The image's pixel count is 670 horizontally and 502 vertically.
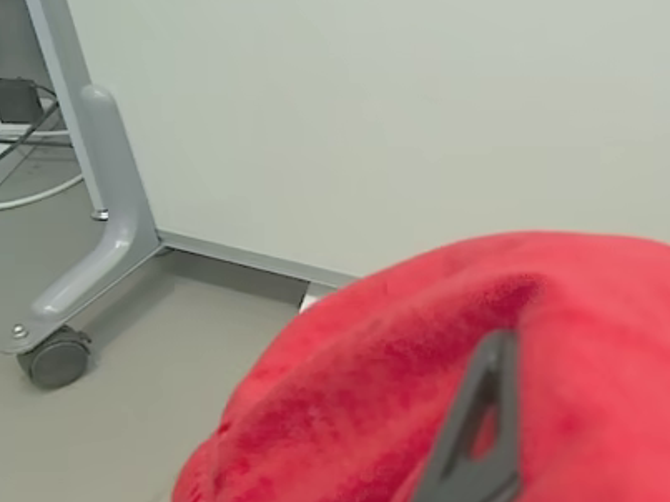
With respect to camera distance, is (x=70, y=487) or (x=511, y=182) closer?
(x=511, y=182)

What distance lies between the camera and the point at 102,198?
980mm

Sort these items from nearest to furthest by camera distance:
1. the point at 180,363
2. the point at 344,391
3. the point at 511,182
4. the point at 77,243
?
the point at 344,391 → the point at 511,182 → the point at 180,363 → the point at 77,243

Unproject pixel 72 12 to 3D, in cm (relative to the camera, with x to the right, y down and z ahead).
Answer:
(-23.6, -21.9, 84.5)

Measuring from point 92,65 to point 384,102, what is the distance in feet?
1.030

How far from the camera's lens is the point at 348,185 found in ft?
2.577

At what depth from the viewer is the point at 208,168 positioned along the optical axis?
0.869 meters

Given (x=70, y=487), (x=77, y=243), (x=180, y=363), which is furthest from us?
(x=77, y=243)

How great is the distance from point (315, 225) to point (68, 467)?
314 millimetres

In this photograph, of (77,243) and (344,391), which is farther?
(77,243)

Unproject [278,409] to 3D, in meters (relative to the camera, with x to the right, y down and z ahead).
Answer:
(-0.008, 0.022, 0.118)

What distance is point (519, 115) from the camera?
2.133 ft

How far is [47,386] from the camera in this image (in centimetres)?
88.3

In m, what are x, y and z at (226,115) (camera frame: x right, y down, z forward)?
(-0.096, -0.125, 0.813)

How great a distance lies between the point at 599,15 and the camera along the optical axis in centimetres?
57.1

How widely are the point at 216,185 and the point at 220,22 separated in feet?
0.584

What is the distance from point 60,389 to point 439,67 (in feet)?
1.657

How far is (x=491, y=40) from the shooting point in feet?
2.061

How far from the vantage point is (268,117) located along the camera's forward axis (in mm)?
789

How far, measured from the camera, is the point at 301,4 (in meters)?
0.702

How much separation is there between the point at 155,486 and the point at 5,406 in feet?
0.671

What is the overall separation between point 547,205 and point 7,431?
551 mm
